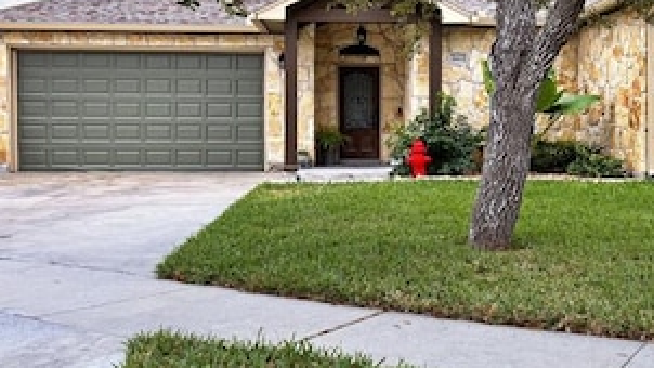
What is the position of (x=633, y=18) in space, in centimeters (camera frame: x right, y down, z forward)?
(488, -263, 1226)

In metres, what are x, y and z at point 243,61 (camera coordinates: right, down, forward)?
(-1.58, -2.38, 15.85)

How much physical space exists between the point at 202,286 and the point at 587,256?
2.75 m

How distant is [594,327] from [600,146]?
998 cm

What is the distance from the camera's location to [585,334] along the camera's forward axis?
13.7 ft

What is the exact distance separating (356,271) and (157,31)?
11.0 m

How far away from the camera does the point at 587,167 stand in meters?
12.7

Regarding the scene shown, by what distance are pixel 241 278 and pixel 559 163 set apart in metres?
9.13

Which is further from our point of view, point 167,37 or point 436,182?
point 167,37

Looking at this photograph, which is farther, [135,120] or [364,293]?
[135,120]

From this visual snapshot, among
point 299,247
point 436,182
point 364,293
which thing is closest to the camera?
point 364,293

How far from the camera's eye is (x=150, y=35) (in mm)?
15642

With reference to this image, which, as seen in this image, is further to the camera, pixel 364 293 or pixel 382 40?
pixel 382 40

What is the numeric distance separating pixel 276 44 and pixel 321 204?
22.4 ft

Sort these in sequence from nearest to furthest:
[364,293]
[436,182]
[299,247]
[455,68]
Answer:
[364,293] < [299,247] < [436,182] < [455,68]

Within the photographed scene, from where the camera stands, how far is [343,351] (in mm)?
3922

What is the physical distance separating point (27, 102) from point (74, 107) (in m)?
0.90

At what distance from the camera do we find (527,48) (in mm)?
6108

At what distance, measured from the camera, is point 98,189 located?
12.6m

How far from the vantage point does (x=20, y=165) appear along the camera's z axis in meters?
16.3

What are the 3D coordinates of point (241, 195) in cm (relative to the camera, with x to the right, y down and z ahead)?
(-111, 14, 1106)

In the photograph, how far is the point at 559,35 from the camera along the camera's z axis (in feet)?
20.1

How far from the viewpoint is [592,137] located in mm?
13867
